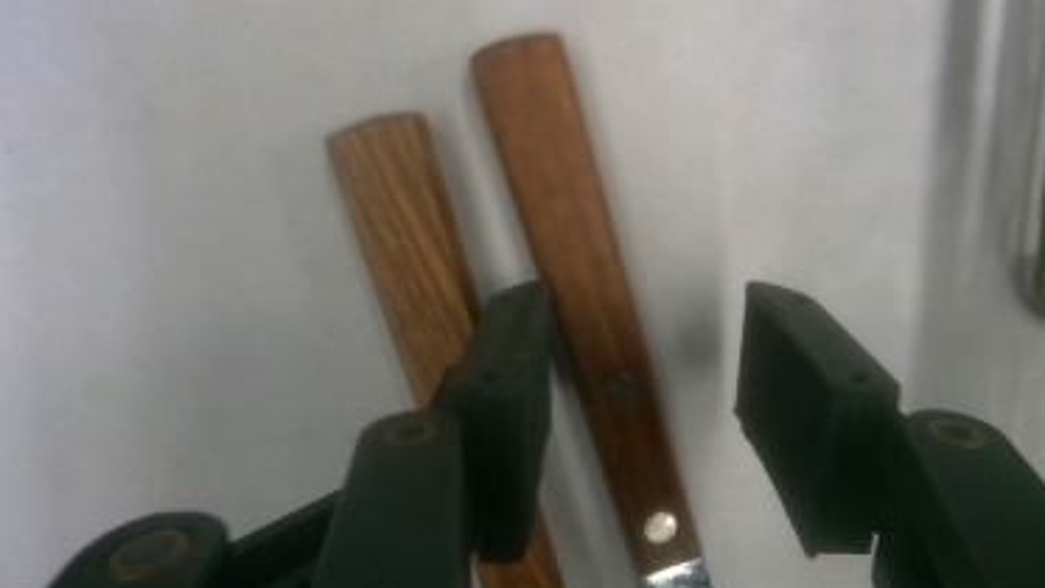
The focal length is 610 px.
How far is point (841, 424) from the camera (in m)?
0.068
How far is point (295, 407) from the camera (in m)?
0.110
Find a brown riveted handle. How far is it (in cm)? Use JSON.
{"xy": [522, 71], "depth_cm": 10.3}
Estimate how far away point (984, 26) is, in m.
0.117
